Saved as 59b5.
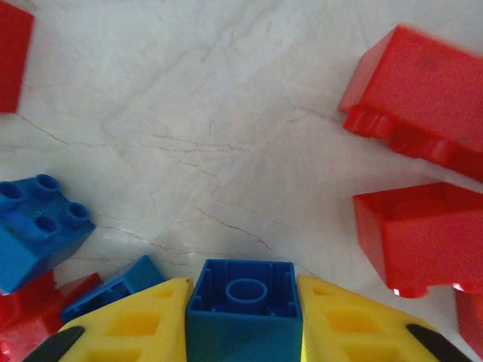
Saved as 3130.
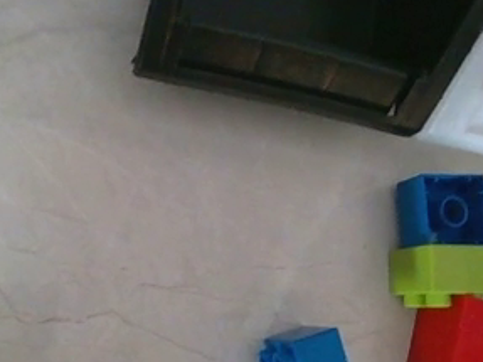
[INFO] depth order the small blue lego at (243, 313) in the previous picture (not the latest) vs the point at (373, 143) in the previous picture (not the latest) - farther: point at (373, 143) in the previous picture (not the latest)
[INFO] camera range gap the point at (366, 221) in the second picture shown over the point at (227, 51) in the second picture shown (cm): 4.9
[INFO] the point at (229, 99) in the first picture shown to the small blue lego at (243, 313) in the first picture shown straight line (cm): 7.0
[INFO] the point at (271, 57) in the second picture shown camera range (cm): 25.4
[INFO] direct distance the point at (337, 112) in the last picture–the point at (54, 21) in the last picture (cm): 12.1
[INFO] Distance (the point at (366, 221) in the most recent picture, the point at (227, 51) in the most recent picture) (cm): 10.2
